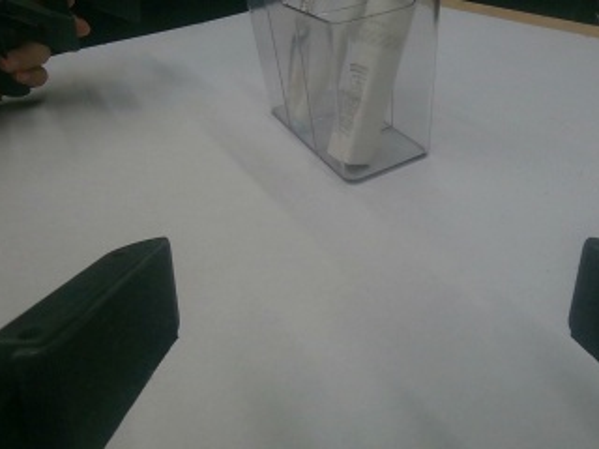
**Question:** please estimate depth for the spot at pixel (322, 305)
No need to be exact.
**Answer:** Somewhere near 17 centimetres.

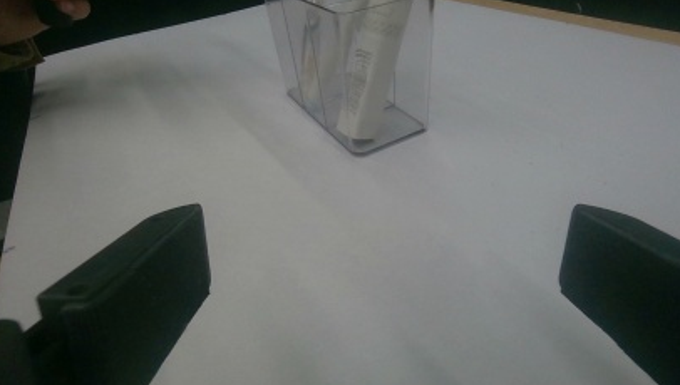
**Question:** please estimate depth for the spot at pixel (211, 211)
No need to be exact.
**Answer:** Somewhere near 21 centimetres.

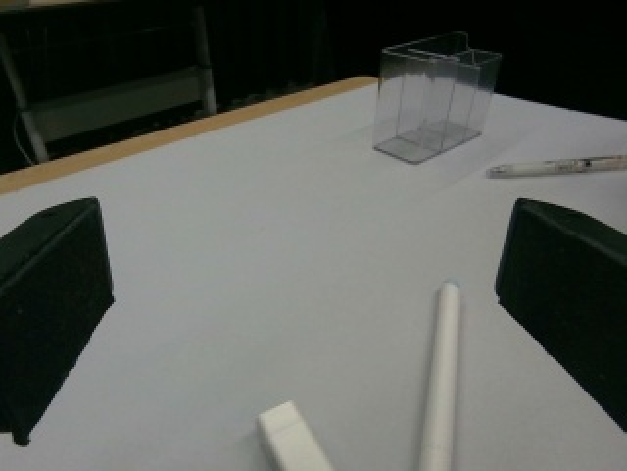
**Question:** please estimate depth for the spot at pixel (602, 157)
No need to be exact.
**Answer:** Somewhere near 44 centimetres.

